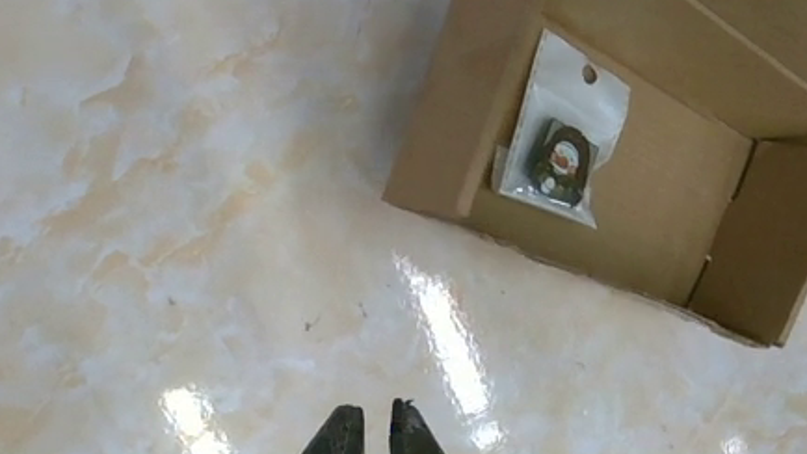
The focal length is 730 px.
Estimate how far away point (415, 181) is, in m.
0.247
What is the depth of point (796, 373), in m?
0.382
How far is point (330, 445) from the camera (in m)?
0.118
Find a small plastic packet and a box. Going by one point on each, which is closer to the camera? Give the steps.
Small plastic packet: pixel (573, 114), depth ≈ 29.2 cm
Box: pixel (722, 188), depth ≈ 34.1 cm
Compare the depths: 29.2 < 34.1
Closer: small plastic packet
